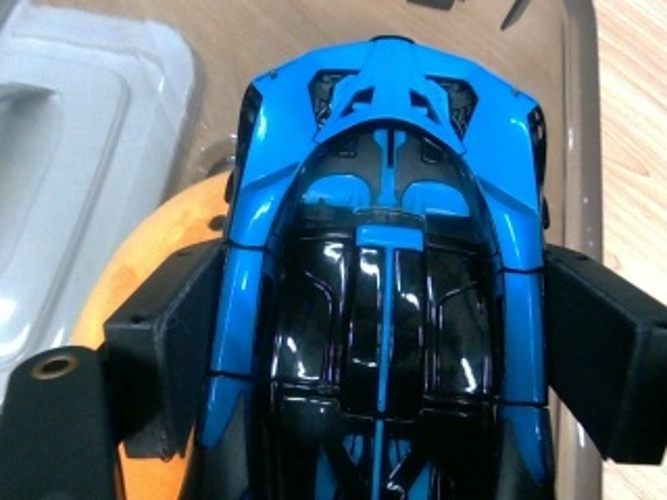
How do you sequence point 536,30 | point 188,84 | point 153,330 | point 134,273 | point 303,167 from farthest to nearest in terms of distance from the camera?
point 536,30 > point 188,84 > point 134,273 > point 303,167 > point 153,330

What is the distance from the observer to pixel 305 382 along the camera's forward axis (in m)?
0.076

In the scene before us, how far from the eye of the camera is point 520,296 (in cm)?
7.8

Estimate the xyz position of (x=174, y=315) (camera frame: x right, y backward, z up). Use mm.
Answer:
(-23, -65, -9)

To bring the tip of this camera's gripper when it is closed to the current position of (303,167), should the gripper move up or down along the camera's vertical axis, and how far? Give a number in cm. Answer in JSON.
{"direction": "up", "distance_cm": 2.1}

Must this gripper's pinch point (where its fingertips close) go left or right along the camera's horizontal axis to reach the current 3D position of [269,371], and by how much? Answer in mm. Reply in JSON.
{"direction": "left", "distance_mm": 18}

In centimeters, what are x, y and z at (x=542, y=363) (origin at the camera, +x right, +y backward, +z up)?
(3.5, -7.6, -1.9)

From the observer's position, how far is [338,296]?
78mm

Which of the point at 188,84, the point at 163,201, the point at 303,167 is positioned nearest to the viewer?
the point at 303,167

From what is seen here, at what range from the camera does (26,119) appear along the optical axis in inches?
9.74

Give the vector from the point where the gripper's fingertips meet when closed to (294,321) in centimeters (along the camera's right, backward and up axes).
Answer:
(-1.4, 3.4, -0.6)

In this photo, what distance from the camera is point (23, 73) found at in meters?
0.256

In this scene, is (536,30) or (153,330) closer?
(153,330)

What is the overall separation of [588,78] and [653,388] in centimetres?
9.2

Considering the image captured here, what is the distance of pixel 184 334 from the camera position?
6.8cm

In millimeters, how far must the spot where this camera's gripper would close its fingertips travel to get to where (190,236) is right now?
56

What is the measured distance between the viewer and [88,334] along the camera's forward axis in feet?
0.416

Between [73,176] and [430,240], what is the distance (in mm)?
226

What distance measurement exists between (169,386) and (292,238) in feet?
0.105

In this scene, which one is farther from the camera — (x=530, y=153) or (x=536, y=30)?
(x=536, y=30)

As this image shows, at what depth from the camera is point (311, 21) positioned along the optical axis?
0.932 ft

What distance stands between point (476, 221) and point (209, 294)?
4.9 cm

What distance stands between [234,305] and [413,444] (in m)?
0.037

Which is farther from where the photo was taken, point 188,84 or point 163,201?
point 188,84

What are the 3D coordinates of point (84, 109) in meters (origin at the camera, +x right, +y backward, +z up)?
(-0.140, -0.252, 0.079)

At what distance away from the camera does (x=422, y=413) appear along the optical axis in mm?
73
